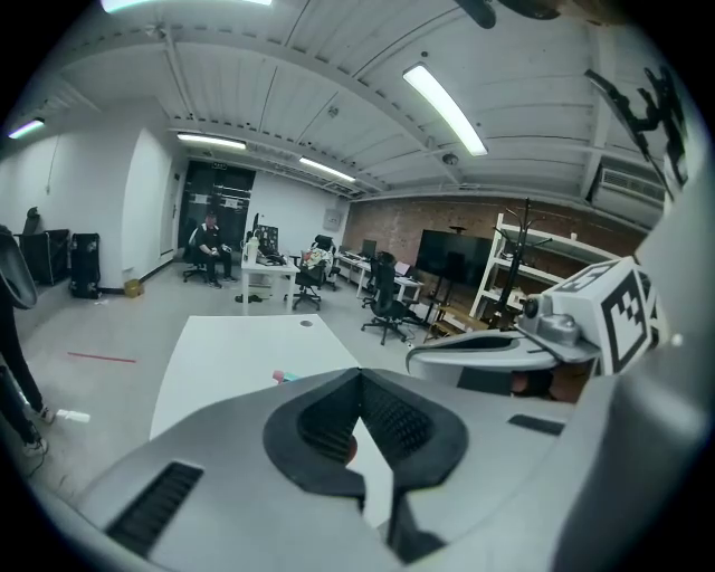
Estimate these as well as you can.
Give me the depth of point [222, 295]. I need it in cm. 259 cm.
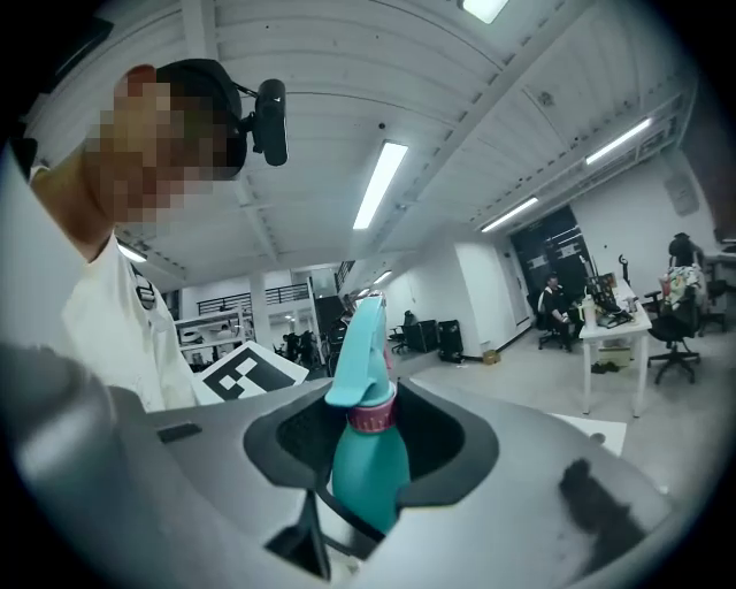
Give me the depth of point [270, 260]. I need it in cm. 333 cm.
